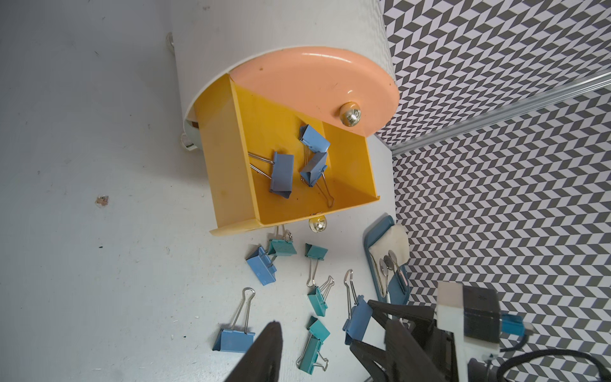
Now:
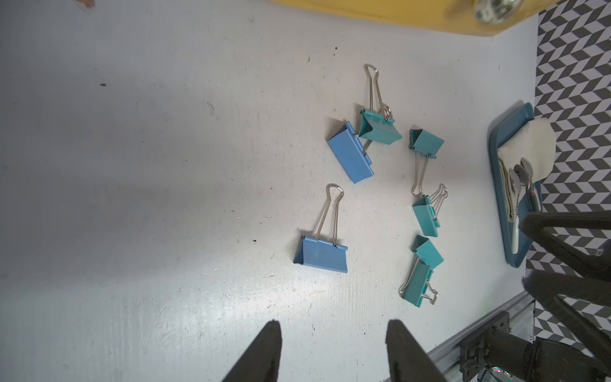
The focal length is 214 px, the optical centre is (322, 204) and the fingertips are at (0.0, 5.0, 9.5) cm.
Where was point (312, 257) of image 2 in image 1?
[227, 344]
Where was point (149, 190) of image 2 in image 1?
[114, 310]
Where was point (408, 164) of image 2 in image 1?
[304, 265]
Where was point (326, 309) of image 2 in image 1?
out of view
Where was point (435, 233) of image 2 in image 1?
[323, 314]
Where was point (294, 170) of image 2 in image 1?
[220, 282]
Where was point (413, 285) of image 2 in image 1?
[307, 356]
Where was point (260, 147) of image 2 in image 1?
[197, 270]
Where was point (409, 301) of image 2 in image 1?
[304, 370]
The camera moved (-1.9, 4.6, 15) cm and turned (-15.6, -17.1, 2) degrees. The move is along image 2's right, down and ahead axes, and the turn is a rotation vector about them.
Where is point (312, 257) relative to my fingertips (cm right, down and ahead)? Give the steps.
Match in image 1: (227, 344)
Lens distortion: small, but non-square pixels can throw off triangulation
Depth ≈ 19.6 cm
Right of the camera ≈ -0.9 cm
Down from the camera ≈ 4.6 cm
From the fingertips = (right, down, depth) - fingertips = (-0.9, 4.6, 19.6) - (0.0, 5.0, 9.5) = (-0.9, -0.4, 10.1) cm
Would closing now pinch that exact spot? no
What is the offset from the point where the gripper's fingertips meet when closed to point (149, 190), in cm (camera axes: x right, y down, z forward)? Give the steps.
Match in image 1: (114, 310)
Lens distortion: small
Without the rotation = (114, 310) rotated by (15.6, 17.1, -2) degrees = (225, 236)
Disparity in x = 225 - 149 = 76 px
Pixels from centre = 225 - 322 = -97 px
Depth = (focal length * move right - pixels from centre * move ahead) / disparity = (214 * (-1.9) - (-97) * 15) / 76 = (-406.6 - (-1455)) / 76 = 1048.4 / 76 = 13.8 cm
Right of the camera ≈ -11.3 cm
Down from the camera ≈ -0.8 cm
From the fingertips = (right, down, depth) - fingertips = (-11.3, -0.8, 13.8) - (0.0, 5.0, 9.5) = (-11.3, -5.8, 4.3) cm
Would closing now pinch that exact spot? no
